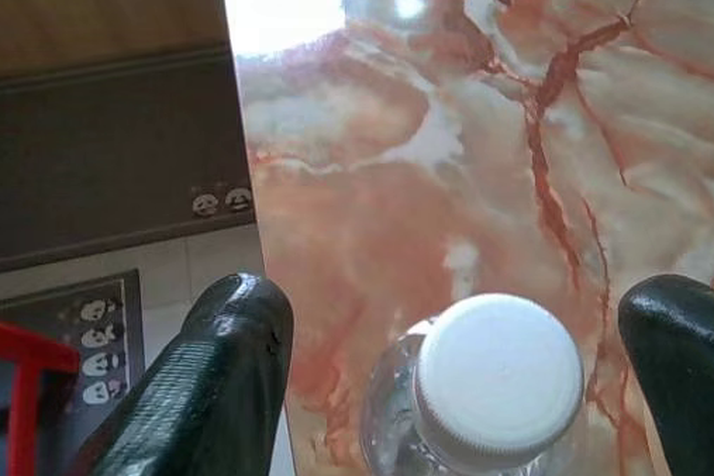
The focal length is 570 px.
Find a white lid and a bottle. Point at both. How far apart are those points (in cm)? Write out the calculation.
White lid: at (499, 366), depth ≈ 9.4 cm
Bottle: at (475, 417), depth ≈ 9.0 cm
Offset in the image plane ≈ 0.8 cm
Depth offset = 9.4 - 9.0 = 0.4 cm
Straight-line distance = √(offset in the image plane² + depth offset²) = √(0.8² + 0.4²) = 0.9 cm
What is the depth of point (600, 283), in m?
0.257
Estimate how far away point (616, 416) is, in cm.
23.0
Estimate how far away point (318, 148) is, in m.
0.290
